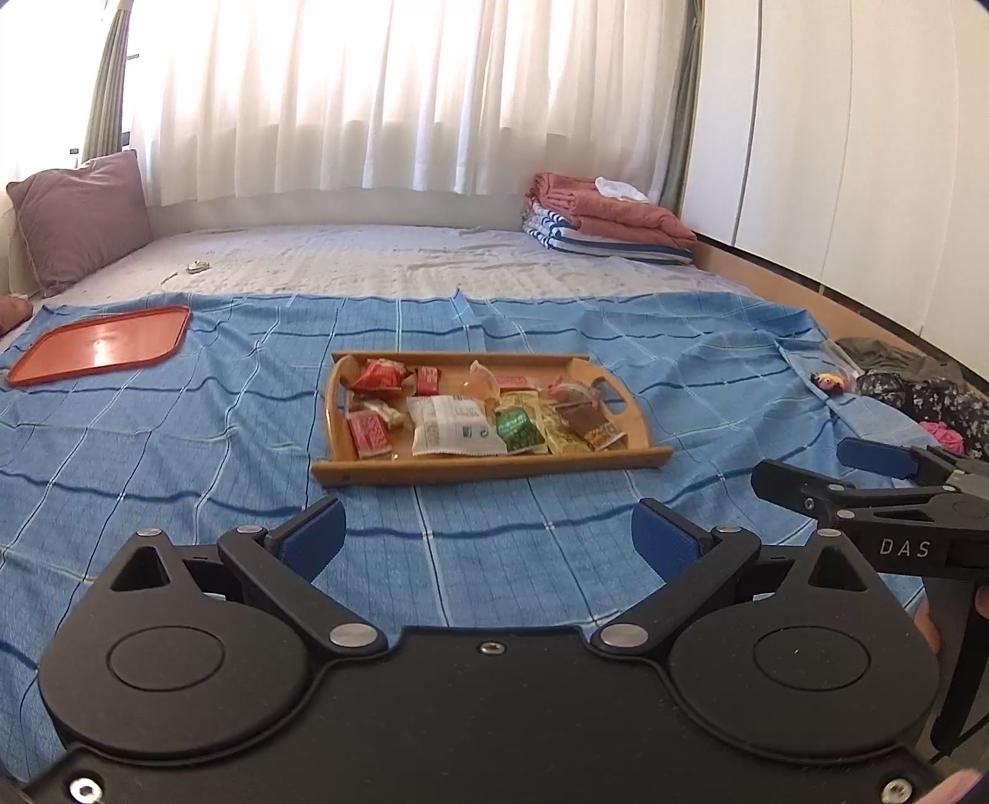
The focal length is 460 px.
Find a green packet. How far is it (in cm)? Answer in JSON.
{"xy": [515, 428], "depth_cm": 48.1}
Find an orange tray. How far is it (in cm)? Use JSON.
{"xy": [102, 344], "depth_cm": 59.3}
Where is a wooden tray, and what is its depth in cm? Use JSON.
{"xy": [495, 467], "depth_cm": 43.8}
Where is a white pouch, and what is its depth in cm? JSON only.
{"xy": [454, 427], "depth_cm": 46.2}
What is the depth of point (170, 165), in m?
1.27
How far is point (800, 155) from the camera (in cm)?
102.8
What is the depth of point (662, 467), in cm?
49.3
